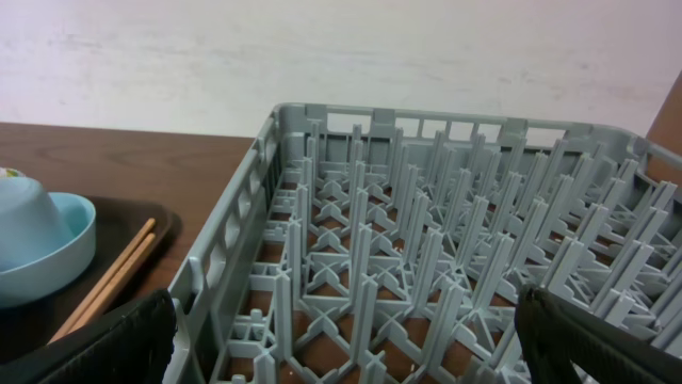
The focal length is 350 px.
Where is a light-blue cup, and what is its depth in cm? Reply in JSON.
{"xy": [36, 234], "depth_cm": 27.1}
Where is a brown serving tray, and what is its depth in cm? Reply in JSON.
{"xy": [32, 321], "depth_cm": 27.1}
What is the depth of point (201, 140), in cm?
59.2
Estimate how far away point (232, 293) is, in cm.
26.4
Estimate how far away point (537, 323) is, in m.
0.083
